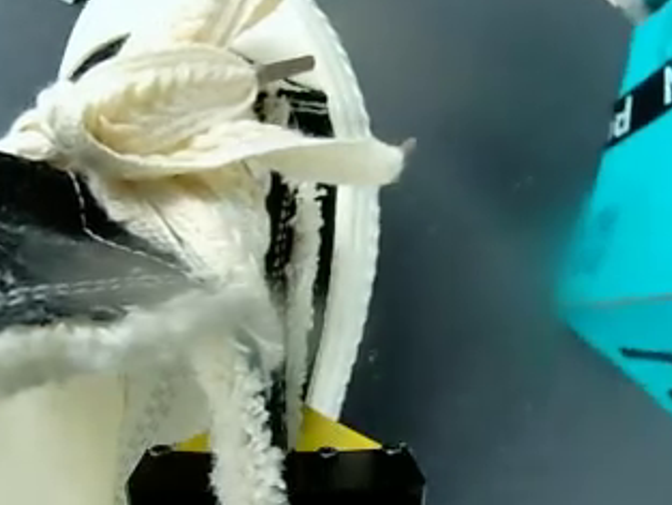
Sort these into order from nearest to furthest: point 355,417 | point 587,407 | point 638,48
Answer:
1. point 355,417
2. point 587,407
3. point 638,48

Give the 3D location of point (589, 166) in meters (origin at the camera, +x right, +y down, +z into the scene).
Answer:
(0.180, -0.058, 0.281)

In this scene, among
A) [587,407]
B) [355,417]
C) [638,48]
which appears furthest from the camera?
[638,48]

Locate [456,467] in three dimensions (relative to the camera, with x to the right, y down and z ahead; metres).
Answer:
(0.074, 0.126, 0.242)

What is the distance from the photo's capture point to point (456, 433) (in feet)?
0.802

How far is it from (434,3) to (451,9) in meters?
0.013

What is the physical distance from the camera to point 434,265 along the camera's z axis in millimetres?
253

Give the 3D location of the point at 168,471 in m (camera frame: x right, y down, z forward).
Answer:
(-0.033, 0.046, 0.082)

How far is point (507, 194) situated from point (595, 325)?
0.097m

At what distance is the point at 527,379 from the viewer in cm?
25.6

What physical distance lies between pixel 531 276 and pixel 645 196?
0.087m

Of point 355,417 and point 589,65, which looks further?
point 589,65

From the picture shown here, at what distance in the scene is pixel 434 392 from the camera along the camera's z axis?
24.5 centimetres

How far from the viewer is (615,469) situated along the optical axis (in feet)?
0.860

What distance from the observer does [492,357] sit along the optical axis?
253 mm

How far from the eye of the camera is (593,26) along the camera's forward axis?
11.94 inches

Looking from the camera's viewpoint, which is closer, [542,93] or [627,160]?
[627,160]

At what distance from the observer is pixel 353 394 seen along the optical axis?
0.780ft

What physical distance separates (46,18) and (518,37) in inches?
13.09

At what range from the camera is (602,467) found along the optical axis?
26.0 centimetres

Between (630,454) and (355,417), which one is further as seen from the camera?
(630,454)

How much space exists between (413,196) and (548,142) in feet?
0.363

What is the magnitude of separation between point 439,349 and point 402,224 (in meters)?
0.073
